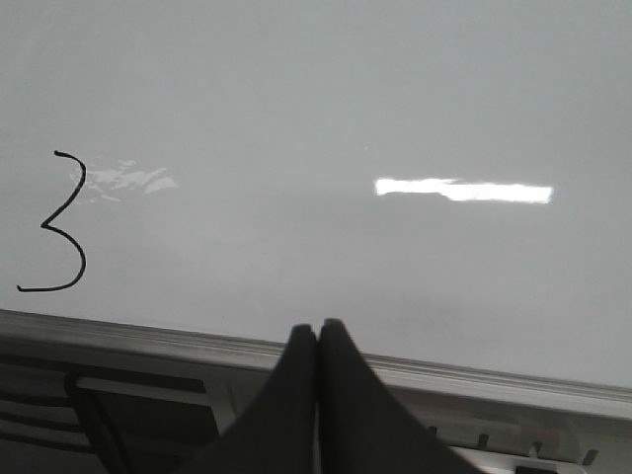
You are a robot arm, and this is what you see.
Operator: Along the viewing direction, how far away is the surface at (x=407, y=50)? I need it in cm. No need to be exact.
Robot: 28 cm
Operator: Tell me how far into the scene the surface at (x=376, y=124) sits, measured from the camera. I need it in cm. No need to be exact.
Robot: 29 cm
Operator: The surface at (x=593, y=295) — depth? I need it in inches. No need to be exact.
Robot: 11 in
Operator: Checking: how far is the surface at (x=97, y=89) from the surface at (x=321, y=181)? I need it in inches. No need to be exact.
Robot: 7 in
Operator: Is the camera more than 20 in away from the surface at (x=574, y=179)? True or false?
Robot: False
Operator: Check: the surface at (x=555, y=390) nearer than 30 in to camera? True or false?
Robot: True
